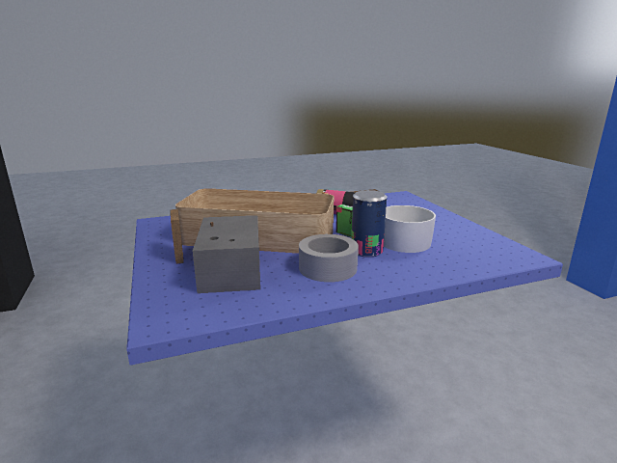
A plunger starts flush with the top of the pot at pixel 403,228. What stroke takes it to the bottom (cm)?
6cm
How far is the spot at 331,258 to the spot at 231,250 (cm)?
17cm
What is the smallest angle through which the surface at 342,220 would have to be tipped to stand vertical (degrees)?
0 degrees
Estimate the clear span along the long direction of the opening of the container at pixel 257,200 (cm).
32cm
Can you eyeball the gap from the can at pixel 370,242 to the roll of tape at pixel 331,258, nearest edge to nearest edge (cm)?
3cm
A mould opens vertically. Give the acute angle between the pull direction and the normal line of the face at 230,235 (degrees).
0 degrees
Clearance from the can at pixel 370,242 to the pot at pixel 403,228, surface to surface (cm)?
1cm
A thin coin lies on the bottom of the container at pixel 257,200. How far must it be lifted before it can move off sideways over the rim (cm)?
8cm
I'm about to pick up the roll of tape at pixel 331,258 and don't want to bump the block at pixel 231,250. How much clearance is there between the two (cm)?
7cm
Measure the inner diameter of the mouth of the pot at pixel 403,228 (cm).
11cm
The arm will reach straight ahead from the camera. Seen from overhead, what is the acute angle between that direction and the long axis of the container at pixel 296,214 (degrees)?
81 degrees
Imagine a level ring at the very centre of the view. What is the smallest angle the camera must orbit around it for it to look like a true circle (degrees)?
69 degrees
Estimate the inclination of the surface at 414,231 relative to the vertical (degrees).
1 degree
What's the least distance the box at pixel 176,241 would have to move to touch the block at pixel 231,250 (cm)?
4cm
